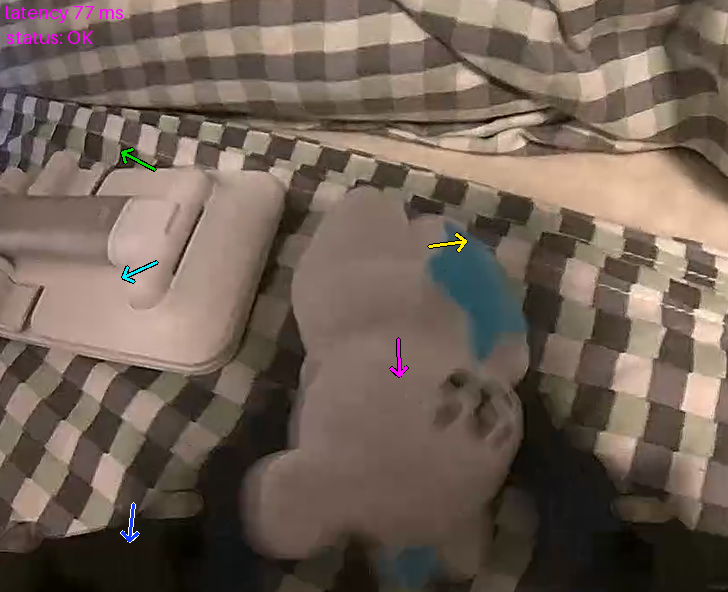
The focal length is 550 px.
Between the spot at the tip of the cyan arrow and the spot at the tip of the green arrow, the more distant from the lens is the spot at the tip of the green arrow.
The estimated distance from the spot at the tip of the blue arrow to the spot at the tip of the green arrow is 15cm.
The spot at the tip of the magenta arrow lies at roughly 9cm from the camera.
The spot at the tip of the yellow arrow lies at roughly 10cm from the camera.
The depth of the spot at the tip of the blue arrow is 7cm.
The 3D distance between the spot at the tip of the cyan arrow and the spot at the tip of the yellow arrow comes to 9cm.
